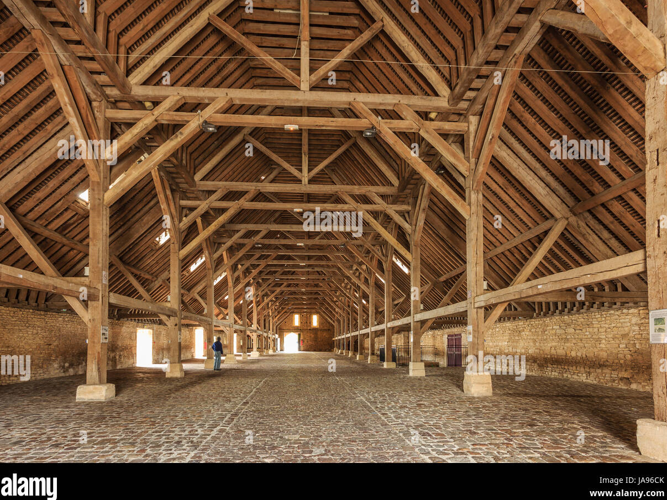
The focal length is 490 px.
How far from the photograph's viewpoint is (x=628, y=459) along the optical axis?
4622mm

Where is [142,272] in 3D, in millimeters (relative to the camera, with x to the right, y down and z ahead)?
(-6095, 724, 15813)

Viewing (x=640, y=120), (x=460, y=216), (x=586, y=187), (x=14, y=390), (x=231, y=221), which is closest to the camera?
(x=640, y=120)

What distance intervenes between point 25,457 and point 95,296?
4754 millimetres

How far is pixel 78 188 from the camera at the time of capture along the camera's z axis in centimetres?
1081

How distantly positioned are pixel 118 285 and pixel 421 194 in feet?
32.5

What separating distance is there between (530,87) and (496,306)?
13.2ft

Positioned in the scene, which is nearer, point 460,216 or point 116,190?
point 116,190

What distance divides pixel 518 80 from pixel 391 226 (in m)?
8.66

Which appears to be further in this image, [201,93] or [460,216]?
[460,216]

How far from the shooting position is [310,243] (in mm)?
21826

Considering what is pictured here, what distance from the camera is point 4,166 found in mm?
9187

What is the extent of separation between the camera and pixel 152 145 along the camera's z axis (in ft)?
37.3

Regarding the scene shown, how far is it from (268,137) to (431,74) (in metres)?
7.41

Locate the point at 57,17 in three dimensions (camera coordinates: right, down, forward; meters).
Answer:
(-4.09, -3.44, 7.31)

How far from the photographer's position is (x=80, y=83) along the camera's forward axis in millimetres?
8552

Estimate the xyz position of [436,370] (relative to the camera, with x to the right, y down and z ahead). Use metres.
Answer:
(3.59, 4.21, 17.30)

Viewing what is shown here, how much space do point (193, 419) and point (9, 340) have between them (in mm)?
8465

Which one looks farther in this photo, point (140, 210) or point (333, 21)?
point (140, 210)

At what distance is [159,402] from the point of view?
8638 mm

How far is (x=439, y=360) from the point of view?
23.3 m

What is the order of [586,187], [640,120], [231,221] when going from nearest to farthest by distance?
[640,120], [586,187], [231,221]
